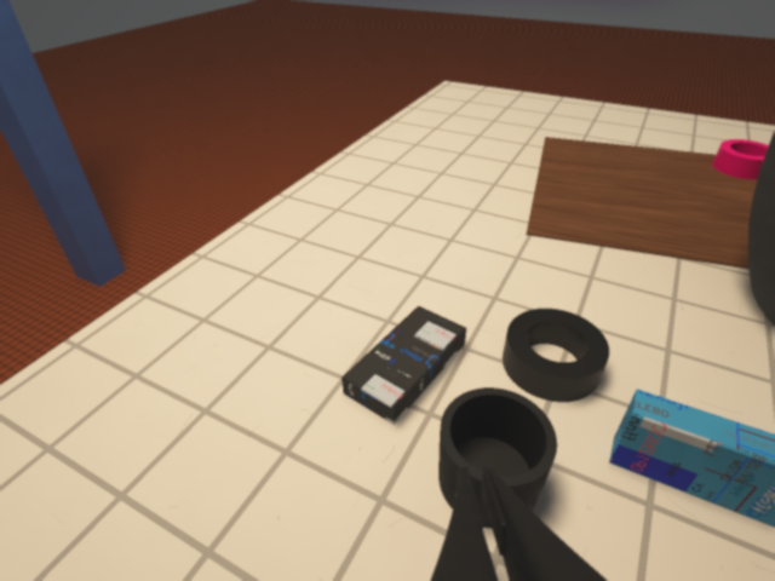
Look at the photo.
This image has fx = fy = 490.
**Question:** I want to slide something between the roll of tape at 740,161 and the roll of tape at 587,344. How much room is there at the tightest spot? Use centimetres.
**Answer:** 29

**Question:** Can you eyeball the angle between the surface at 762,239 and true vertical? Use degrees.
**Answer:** 15

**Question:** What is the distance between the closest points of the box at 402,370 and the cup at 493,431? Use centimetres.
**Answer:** 3

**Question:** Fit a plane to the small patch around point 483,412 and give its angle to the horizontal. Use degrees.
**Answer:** 88

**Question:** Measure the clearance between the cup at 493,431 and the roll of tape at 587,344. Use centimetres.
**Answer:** 3

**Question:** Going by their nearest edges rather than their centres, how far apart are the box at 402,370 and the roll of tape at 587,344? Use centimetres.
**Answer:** 2

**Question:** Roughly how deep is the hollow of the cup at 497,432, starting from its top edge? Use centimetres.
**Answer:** 3

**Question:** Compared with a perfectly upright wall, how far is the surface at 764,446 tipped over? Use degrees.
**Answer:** 90

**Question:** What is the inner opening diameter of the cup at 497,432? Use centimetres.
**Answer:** 4

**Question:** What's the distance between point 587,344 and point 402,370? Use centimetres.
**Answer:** 10

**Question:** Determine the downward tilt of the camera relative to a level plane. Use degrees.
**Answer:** 39

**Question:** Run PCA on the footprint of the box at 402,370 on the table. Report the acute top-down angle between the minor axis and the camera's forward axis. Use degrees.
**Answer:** 53

